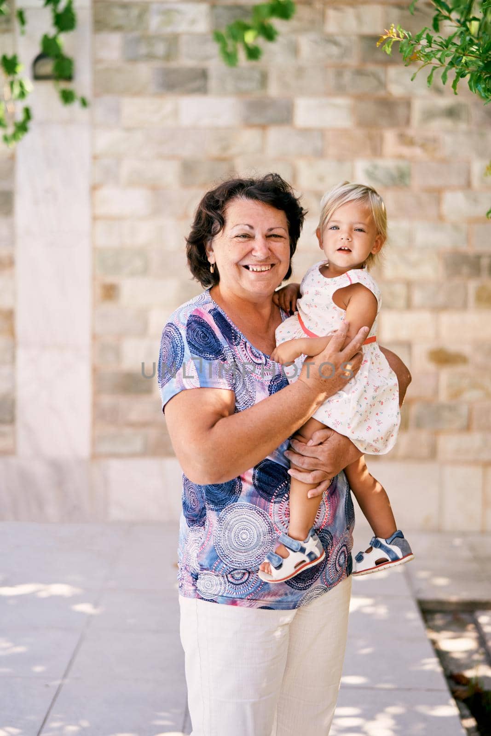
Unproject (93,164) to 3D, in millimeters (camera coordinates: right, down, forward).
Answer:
(-1035, -1385, 5016)

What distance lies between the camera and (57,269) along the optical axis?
5.08 meters

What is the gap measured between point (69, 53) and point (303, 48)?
1.57m

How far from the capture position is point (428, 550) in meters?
4.76

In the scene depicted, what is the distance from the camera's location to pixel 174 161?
500 cm

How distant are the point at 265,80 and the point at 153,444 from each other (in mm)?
2601

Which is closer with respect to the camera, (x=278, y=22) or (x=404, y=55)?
(x=404, y=55)

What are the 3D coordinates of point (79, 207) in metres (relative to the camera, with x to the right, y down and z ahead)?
(-1.13, -1.10, 5.04)

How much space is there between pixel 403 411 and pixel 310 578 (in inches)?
133

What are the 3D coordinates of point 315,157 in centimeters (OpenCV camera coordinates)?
(47, -143, 499)

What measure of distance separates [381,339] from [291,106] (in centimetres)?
169

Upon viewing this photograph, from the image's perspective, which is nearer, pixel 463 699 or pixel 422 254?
pixel 463 699

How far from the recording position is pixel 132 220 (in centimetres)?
505

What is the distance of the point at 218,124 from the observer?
4977mm

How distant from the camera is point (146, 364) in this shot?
16.8 ft

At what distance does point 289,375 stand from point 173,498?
11.4ft

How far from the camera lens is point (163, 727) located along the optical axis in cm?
281

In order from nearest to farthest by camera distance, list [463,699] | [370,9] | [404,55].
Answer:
[404,55] < [463,699] < [370,9]

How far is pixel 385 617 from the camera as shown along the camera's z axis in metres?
3.76

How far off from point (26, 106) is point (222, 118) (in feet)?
4.37

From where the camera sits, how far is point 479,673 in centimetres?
333

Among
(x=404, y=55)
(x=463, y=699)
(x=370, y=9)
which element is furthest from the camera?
(x=370, y=9)

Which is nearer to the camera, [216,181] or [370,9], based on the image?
[216,181]
